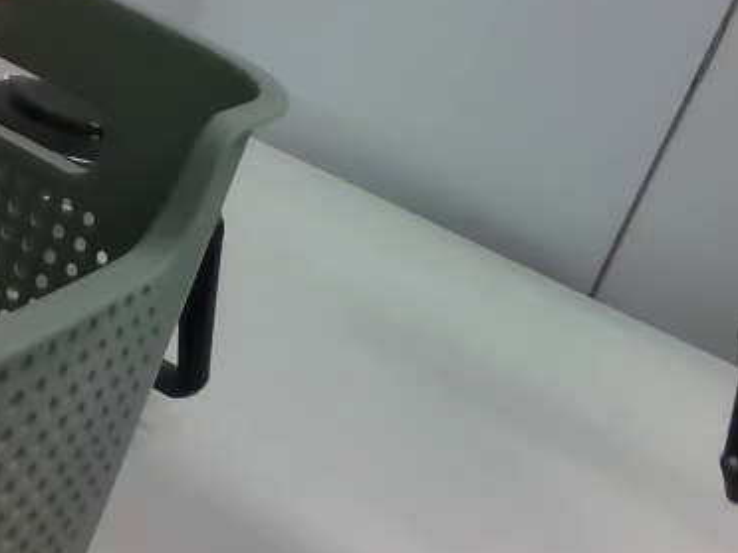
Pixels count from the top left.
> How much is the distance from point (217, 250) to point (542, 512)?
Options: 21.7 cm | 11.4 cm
21.7 cm
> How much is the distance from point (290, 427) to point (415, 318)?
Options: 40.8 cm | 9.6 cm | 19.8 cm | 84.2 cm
19.8 cm
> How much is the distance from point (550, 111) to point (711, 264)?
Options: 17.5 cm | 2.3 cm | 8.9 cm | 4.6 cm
17.5 cm
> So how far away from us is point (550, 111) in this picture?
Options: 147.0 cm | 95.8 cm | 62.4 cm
95.8 cm
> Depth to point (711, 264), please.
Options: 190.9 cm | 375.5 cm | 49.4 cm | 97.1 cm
97.1 cm
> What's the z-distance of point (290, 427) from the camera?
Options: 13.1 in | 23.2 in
23.2 in
